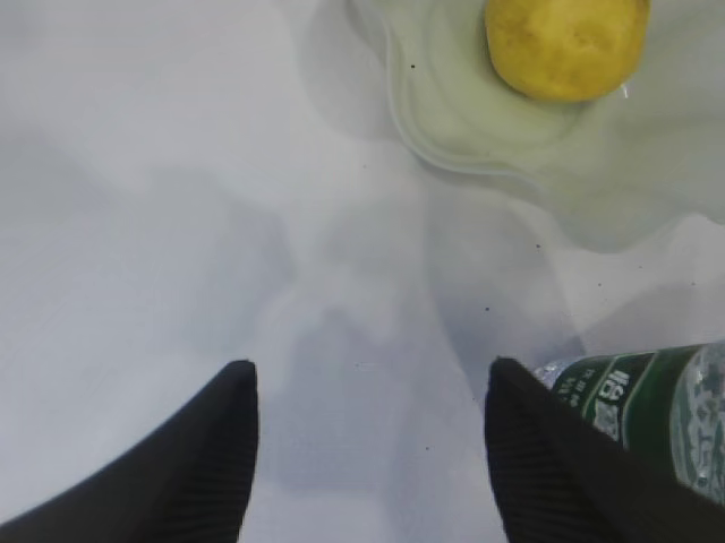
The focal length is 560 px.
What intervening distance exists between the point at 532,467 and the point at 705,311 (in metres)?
0.22

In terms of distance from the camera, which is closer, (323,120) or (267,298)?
(267,298)

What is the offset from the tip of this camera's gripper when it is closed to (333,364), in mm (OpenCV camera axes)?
(-13, 9, 82)

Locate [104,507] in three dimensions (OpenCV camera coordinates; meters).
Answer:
(-0.031, 0.031, 0.068)

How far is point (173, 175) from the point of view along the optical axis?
0.20 meters

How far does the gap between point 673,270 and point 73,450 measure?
0.26m

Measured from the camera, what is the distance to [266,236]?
0.20 m

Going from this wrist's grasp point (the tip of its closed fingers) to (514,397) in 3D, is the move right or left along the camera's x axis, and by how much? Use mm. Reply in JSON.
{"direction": "right", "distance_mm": 25}

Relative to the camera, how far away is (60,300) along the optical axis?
0.18 metres

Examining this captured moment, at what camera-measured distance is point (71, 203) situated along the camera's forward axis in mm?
186

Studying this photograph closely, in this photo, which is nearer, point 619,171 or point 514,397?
point 514,397

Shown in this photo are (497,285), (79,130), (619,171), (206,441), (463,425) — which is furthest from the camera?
(619,171)

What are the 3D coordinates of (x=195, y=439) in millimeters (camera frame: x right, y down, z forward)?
(-26, 28, 86)

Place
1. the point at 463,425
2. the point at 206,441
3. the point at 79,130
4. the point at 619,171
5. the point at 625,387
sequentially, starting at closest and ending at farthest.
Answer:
the point at 206,441 < the point at 625,387 < the point at 79,130 < the point at 463,425 < the point at 619,171

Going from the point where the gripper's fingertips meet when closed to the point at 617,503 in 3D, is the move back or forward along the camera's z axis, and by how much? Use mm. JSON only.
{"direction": "back", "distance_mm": 52}

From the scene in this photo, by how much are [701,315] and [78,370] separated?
0.880 ft

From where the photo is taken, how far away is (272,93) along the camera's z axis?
22.0cm

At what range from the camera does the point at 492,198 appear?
0.801 feet

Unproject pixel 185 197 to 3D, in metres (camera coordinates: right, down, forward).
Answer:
(-0.063, -0.020, 0.199)

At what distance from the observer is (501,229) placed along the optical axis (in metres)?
0.24

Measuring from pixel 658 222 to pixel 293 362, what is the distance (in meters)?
0.15

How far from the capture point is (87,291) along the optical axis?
18.1cm

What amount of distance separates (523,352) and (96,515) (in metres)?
0.19

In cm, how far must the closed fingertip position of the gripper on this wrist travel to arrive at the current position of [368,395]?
8.6

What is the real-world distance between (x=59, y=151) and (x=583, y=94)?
0.20 meters

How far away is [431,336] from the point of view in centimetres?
21.8

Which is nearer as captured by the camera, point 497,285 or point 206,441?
point 206,441
